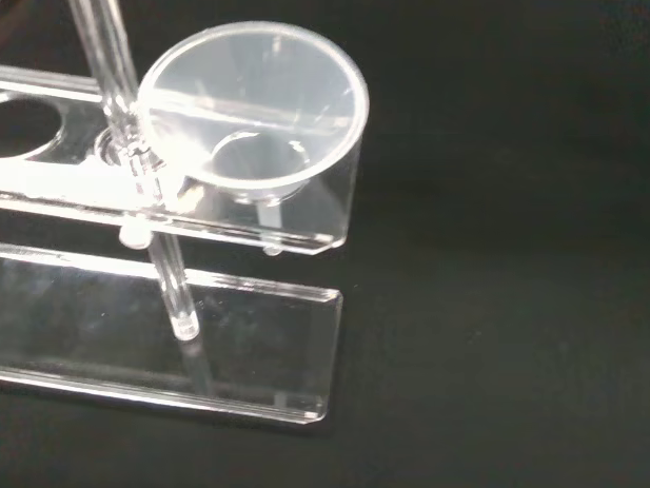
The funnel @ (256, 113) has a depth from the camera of 0.303 m.
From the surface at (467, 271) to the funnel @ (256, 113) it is 0.243 m.
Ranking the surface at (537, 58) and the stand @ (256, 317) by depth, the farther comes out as the surface at (537, 58).
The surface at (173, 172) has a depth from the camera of 0.294 m.
